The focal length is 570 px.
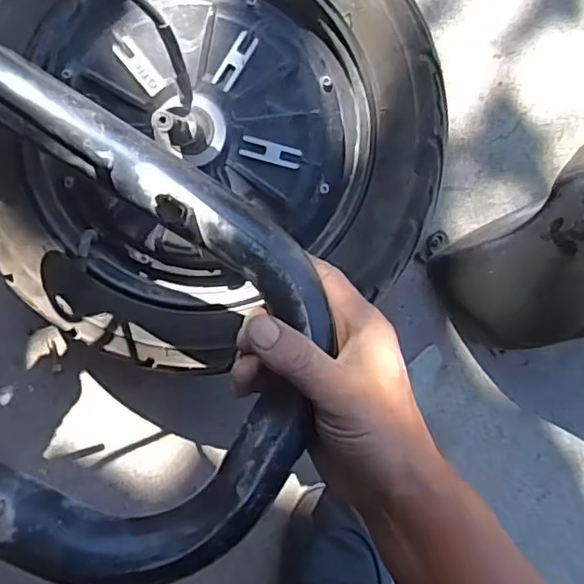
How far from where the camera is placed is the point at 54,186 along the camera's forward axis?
1.438 feet

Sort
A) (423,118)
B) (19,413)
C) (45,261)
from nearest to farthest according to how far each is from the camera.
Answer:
(423,118), (45,261), (19,413)

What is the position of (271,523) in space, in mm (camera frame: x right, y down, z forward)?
(-17, 218, 573)

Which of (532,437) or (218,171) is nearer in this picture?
(218,171)

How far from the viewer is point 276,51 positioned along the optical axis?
0.399 metres

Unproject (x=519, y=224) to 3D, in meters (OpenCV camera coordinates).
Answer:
(0.189, -0.057, 0.456)

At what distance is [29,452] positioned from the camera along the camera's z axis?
0.557 meters

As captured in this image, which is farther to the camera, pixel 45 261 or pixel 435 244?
pixel 435 244

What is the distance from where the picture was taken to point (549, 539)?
1.920 feet

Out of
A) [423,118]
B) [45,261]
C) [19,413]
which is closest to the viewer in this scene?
[423,118]

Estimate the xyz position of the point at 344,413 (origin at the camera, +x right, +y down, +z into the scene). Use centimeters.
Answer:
(2.7, 5.8, 28.7)

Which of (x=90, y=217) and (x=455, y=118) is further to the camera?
(x=455, y=118)

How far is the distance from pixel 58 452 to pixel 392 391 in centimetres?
38.2

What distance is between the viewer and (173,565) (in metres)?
0.314

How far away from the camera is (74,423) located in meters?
0.560

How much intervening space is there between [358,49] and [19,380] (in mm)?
424

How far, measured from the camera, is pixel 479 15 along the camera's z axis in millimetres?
572

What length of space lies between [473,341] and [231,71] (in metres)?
0.345

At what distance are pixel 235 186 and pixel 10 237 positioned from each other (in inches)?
6.87

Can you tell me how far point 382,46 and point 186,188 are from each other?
19.5 centimetres

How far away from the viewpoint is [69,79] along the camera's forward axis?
0.427 metres

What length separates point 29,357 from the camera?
0.555m

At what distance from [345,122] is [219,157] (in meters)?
0.102
